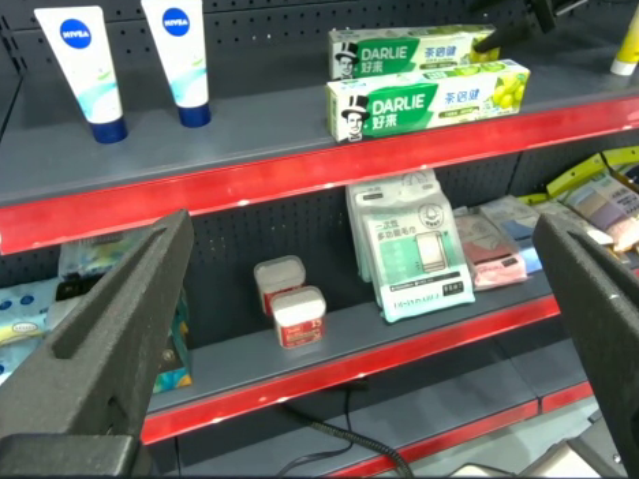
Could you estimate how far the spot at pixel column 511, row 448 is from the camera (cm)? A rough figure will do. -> 114 cm.
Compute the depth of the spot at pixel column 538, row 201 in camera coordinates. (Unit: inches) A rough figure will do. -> 41 in.
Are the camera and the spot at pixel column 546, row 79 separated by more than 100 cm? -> No.
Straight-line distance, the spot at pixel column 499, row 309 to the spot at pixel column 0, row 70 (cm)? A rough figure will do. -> 87 cm.
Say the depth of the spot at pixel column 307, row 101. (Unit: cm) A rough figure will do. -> 53 cm.
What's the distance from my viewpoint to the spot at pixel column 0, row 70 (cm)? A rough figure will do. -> 61 cm.
